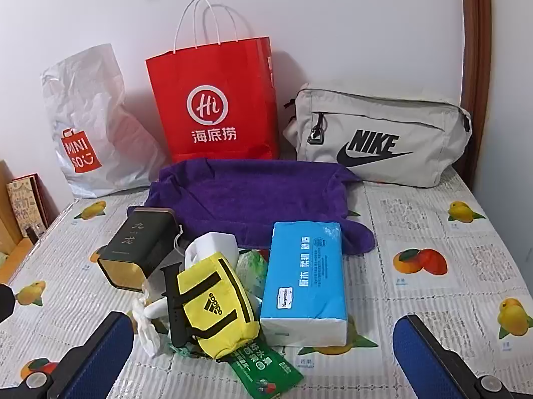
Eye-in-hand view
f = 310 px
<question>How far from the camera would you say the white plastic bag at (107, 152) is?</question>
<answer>54.8cm</answer>
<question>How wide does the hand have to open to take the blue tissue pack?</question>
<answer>8.4cm</answer>
